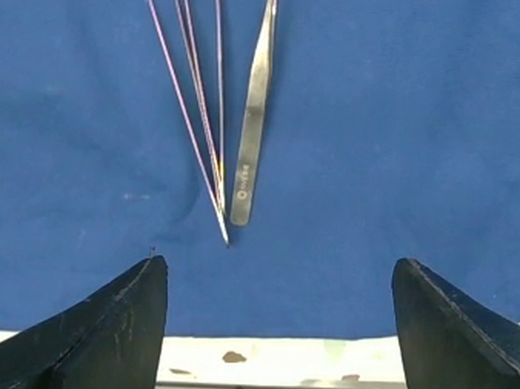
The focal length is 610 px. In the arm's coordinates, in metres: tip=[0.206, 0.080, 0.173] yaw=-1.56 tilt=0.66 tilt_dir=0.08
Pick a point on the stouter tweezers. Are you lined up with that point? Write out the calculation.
Stouter tweezers: at (246, 168)
Going straight down, the gripper lands at: (299, 166)
Offset right in the image: about -0.026 m
Offset up in the image: about -0.002 m
Image right, in the arm's axes = (cos(yaw), sin(yaw)) = (cos(-1.56), sin(-1.56)) = (0.011, -1.000)
Image up, in the arm's axes = (-sin(yaw), cos(yaw)) = (1.000, 0.011)
Move = offset right * image right + offset up * image up = -0.026 * (0.011, -1.000) + (-0.002) * (1.000, 0.011) = (-0.002, 0.026) m
Target = tip + move = (0.206, 0.080) + (-0.002, 0.026) = (0.204, 0.106) m
Distance to move = sqrt((-0.002)^2 + 0.026^2) = 0.026 m
Lined up (within 0.02 m)? 0.026 >= 0.02, so no
